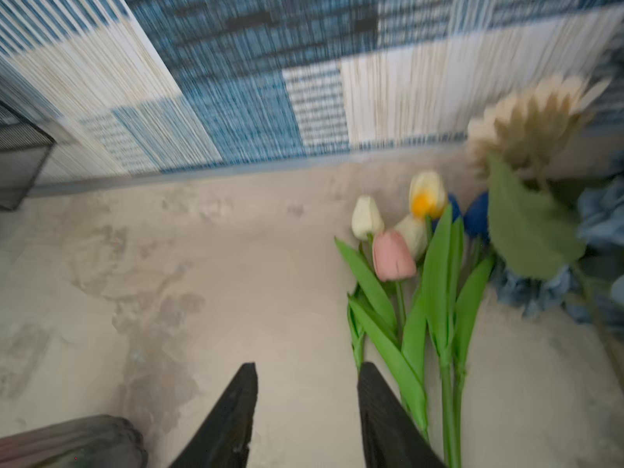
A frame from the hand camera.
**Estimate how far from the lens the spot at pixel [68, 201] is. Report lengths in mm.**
470 mm

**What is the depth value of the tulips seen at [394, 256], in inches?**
9.2 in

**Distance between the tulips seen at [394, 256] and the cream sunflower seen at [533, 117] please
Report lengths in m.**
0.149 m

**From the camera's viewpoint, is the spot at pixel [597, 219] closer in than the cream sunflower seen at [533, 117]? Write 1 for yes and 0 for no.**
1

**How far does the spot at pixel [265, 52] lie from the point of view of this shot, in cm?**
29.6 cm

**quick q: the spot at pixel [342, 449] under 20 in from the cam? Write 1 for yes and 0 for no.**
1

